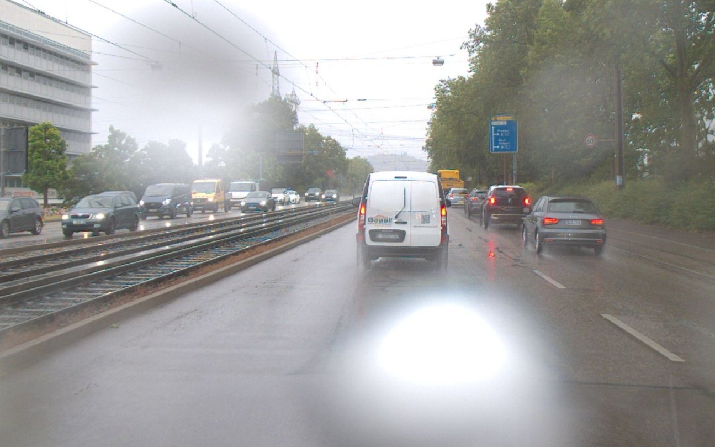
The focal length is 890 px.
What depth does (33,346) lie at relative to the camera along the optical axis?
817 centimetres

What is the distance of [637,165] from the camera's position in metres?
56.1

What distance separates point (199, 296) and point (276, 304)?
3.82ft

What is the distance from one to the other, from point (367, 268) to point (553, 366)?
835cm

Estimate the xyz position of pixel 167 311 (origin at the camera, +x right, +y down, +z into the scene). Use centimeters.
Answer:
(-230, 101, 1092)

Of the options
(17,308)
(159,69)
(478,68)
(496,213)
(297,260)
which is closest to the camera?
(17,308)

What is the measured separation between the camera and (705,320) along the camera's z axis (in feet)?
35.9

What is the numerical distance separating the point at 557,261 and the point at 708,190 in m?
12.3

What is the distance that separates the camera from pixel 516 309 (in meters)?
11.5

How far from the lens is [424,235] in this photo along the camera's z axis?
15.9 metres

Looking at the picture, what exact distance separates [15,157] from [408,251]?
44.7 m

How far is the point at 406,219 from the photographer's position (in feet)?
52.3

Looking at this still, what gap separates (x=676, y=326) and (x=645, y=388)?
11.7 feet

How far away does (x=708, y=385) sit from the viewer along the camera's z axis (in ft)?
23.8

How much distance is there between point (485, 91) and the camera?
58548 millimetres

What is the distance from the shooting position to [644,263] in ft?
66.9

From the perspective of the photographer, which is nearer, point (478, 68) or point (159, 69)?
point (159, 69)

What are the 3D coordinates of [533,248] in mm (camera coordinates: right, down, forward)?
(4544, 623, 22884)

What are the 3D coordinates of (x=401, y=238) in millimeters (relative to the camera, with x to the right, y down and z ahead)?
(784, 261, 15961)

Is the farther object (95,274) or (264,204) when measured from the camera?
(264,204)

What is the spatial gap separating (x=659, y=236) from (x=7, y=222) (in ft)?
74.3

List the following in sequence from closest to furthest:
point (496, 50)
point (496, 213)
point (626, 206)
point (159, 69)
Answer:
point (496, 213) → point (626, 206) → point (159, 69) → point (496, 50)

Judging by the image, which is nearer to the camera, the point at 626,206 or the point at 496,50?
the point at 626,206
